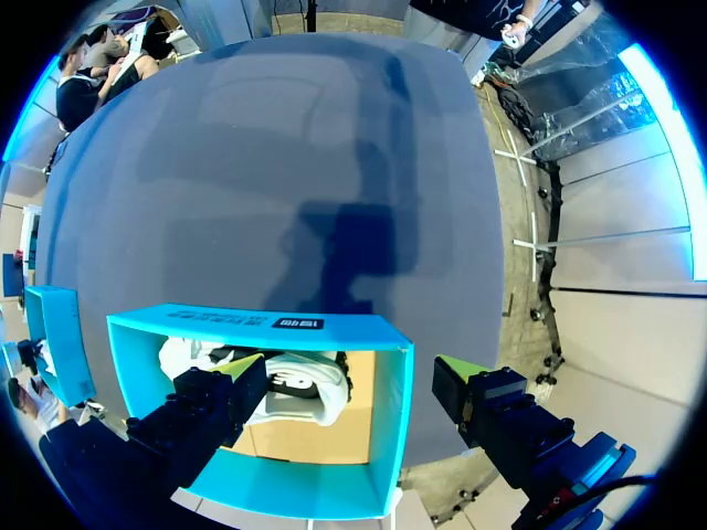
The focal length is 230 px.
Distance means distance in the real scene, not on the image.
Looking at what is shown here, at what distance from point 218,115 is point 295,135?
178 mm

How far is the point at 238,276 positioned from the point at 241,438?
0.300m

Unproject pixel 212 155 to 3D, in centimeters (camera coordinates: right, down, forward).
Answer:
(-24.2, -20.0, 31.9)

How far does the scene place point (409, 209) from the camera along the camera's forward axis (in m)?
0.346

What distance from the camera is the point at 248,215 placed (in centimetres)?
32.4

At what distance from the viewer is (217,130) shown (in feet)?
1.048

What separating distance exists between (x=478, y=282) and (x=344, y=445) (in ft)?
1.207

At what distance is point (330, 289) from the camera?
1.094 feet

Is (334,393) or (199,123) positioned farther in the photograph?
(199,123)

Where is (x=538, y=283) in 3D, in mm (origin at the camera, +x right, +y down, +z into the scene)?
(1266, 91, 1212)

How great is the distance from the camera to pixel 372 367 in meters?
0.331

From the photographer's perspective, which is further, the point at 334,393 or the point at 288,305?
the point at 288,305

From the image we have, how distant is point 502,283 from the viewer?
36.1 cm

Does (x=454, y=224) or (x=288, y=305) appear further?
(x=454, y=224)

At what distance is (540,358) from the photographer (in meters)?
1.208

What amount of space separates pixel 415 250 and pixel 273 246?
213 mm

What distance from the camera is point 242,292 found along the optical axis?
321 millimetres

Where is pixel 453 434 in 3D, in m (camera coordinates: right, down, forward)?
(0.204, 0.331, 0.350)

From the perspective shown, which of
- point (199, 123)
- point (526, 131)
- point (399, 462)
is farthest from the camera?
point (526, 131)

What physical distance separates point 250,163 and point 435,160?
1.019 feet

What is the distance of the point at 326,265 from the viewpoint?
0.334 metres

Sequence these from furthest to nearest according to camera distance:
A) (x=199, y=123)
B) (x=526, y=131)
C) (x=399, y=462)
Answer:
(x=526, y=131)
(x=199, y=123)
(x=399, y=462)

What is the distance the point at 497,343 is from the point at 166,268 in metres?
0.608
